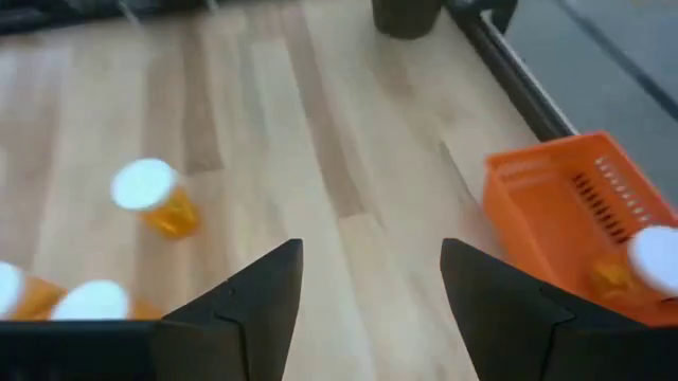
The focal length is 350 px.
will need to grip the white cap at (144, 183), how wide is it
I need it in cm. Number only. 4.8
The orange basket at (570, 201) vs the white cap at (144, 183), which is nearer the lens? white cap
Distance from the orange basket at (570, 201) to the white cap at (144, 183)? I need it in cm. Number only. 36.1
